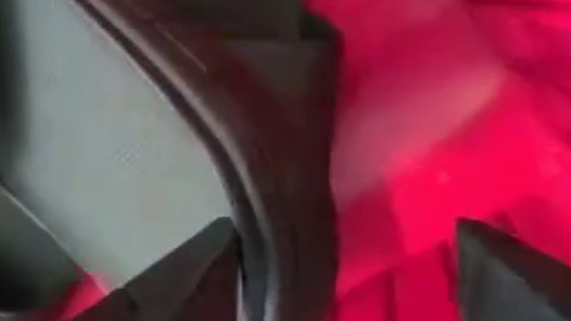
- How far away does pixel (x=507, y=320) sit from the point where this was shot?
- 7.9 centimetres.
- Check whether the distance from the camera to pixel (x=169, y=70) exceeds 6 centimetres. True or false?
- True.
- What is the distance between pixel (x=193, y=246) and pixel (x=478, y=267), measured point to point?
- 4.6 centimetres.
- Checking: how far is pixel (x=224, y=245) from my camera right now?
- 9.3 centimetres.
